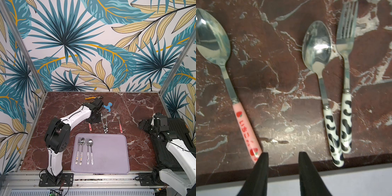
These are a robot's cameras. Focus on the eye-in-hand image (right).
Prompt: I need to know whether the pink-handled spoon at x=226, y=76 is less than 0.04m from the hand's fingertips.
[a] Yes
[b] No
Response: b

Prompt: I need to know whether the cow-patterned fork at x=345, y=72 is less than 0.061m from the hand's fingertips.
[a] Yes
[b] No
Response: b

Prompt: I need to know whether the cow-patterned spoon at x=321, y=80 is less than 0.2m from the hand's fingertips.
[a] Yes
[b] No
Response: a

